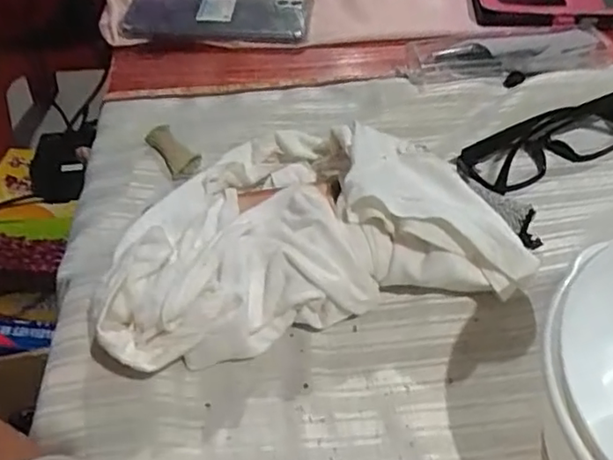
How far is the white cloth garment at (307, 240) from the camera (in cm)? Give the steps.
Opposite edges: (92, 333), (517, 234)
Real size ≈ 25.1 cm
Size in the image = √((517 - 92)² + (333 - 234)²) = 436 px
Focal length ≈ 610 px
Depth = focal length × real size / size in the image = 610 × 25.1 / 436 = 35.1 cm
